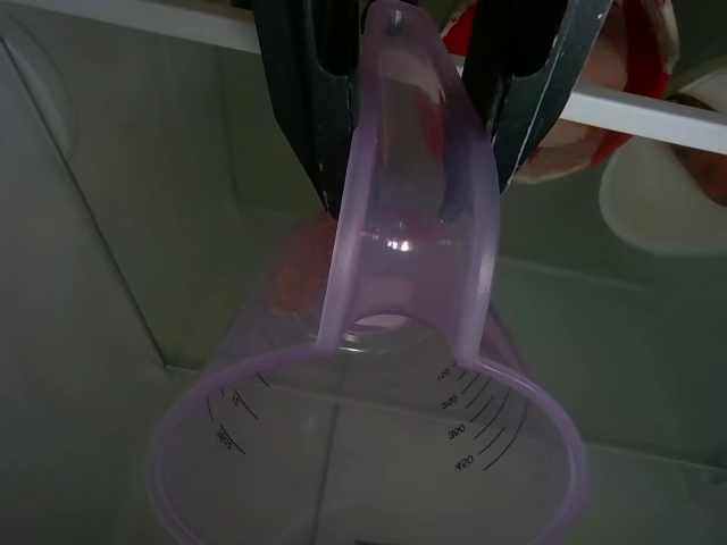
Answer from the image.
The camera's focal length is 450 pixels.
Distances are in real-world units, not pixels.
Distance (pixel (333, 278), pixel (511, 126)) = 1.5 in.
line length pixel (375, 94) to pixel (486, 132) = 0.8 in.
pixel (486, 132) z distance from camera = 2.9 in.
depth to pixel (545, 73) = 2.6 in.
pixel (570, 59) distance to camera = 2.6 in.
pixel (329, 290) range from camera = 2.8 in.
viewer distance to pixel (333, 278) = 2.8 in.
